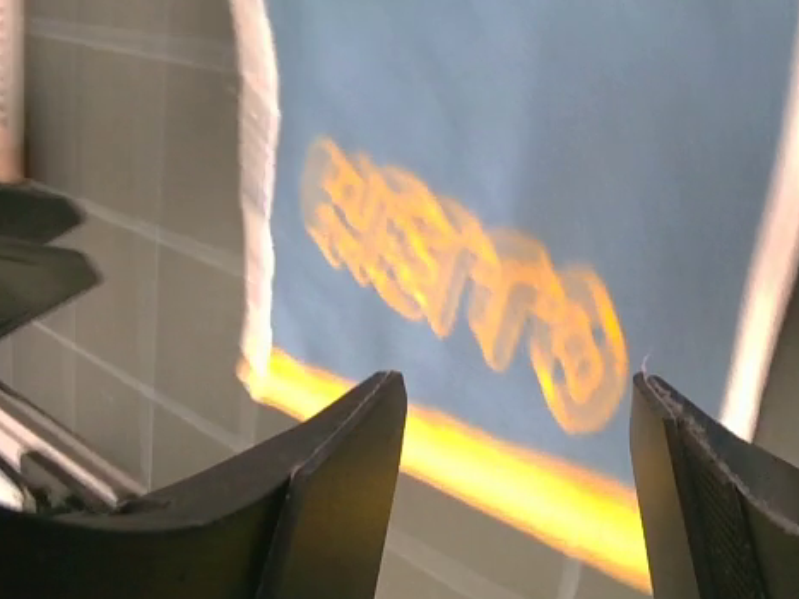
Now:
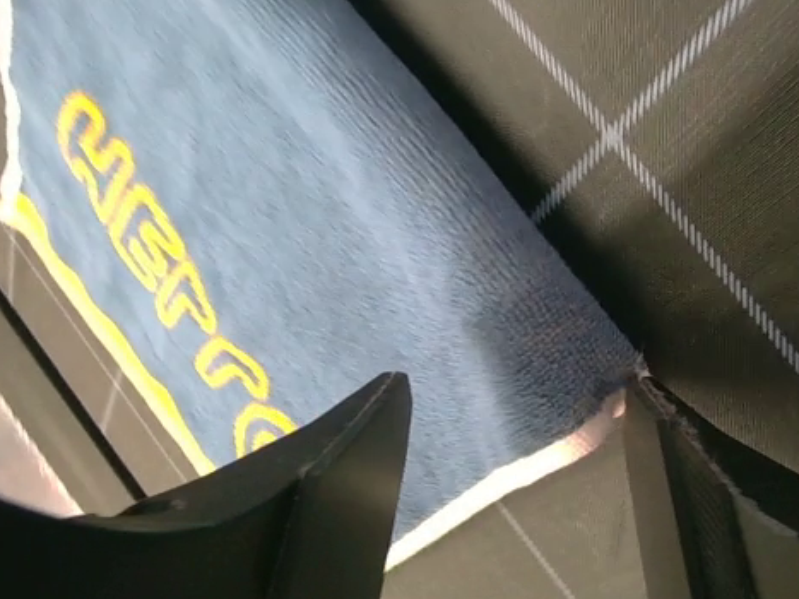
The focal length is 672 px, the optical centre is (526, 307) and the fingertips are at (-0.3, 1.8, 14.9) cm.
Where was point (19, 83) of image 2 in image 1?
[277, 226]
